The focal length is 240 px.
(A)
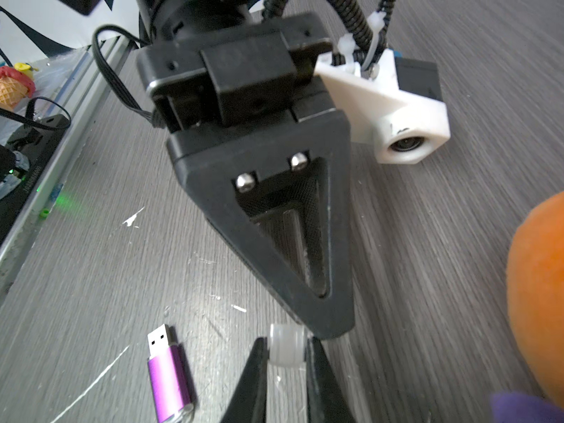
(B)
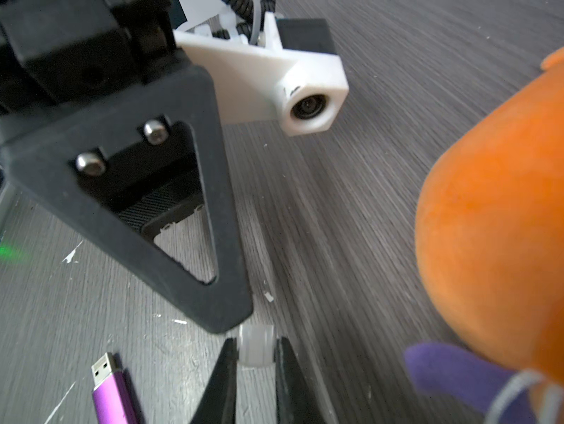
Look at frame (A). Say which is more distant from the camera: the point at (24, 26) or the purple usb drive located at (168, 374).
The point at (24, 26).

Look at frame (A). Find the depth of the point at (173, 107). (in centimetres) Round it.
8 centimetres.

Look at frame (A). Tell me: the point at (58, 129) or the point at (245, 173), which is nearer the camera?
The point at (245, 173).

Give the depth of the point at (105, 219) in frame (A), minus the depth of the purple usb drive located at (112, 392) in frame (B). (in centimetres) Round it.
10 centimetres.

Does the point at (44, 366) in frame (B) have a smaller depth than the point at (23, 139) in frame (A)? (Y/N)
Y.

